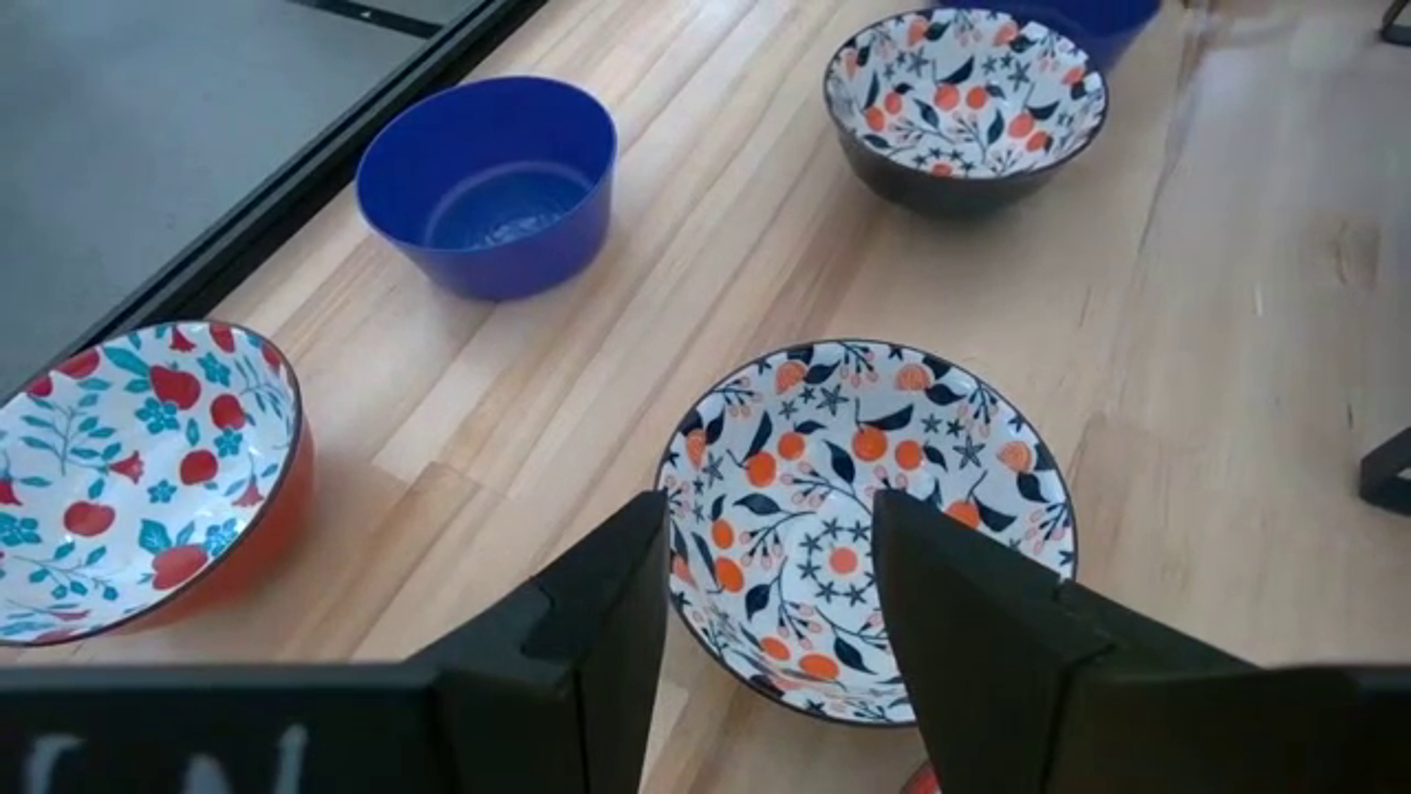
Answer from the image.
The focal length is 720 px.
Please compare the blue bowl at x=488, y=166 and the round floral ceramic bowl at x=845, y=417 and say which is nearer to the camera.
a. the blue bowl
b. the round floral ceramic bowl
b
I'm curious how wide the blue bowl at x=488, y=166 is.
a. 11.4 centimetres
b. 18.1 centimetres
a
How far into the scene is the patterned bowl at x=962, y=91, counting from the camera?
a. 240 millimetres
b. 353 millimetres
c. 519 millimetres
b
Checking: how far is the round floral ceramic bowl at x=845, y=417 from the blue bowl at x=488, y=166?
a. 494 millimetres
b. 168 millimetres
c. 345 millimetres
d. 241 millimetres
d
